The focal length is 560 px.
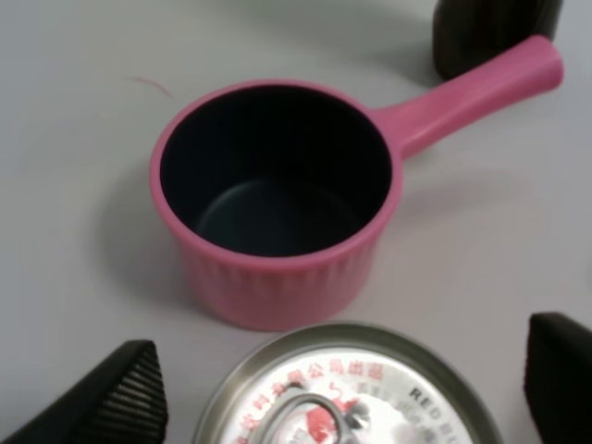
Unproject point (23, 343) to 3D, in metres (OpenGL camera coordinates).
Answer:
(-0.110, -0.051, -0.230)

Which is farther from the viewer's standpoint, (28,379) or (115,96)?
(115,96)

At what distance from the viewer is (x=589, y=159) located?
31.6 cm

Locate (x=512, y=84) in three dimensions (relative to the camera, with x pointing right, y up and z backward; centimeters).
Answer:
(9.0, 5.5, -23.6)

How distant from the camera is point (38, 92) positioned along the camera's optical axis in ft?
1.078

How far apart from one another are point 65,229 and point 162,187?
0.081 meters

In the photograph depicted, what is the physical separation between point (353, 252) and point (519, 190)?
13.7cm

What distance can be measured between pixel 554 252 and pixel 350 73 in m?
0.164

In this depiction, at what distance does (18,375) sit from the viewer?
221 mm

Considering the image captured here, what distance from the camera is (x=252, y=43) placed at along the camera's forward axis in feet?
1.220

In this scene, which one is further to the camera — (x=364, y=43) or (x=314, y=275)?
(x=364, y=43)

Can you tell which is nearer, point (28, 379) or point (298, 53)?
point (28, 379)

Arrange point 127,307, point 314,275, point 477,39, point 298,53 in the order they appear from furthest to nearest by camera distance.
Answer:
point 298,53 > point 477,39 > point 127,307 > point 314,275

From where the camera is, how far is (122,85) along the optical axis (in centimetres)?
33.7

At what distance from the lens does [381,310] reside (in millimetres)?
248

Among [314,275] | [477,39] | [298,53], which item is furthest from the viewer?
[298,53]

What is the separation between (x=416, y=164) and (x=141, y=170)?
14.7 cm

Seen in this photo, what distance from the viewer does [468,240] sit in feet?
0.902

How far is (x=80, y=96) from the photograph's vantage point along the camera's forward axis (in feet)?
1.077

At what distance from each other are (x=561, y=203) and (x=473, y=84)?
0.319 feet

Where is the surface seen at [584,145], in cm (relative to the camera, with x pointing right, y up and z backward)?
(16.5, 4.1, -32.4)

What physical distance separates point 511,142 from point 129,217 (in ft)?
0.696

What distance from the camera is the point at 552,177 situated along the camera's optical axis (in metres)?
0.306
